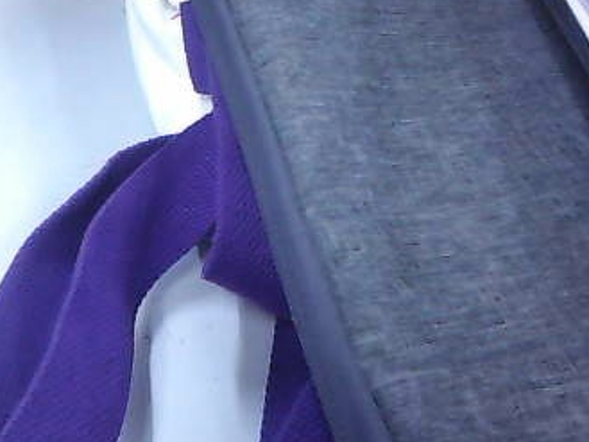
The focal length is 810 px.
what depth is the grey sleeve seen at [425, 144] at
Give it in millimeters. Leave out the unit. Answer: 225
Pick the nearer of the spot at [67, 120] and the spot at [303, 292]. Answer: spot at [303, 292]
Work out how much farther the spot at [59, 249] lies from the camera than the spot at [292, 111] does. Give it in millimeters. Leave out the unit. Answer: 52
In this picture, how far from the camera is the spot at [117, 430] in millimeters? Leave out the unit. Answer: 223
Quick one: depth of the spot at [183, 231] in millimeters? Leave out the unit. Answer: 277
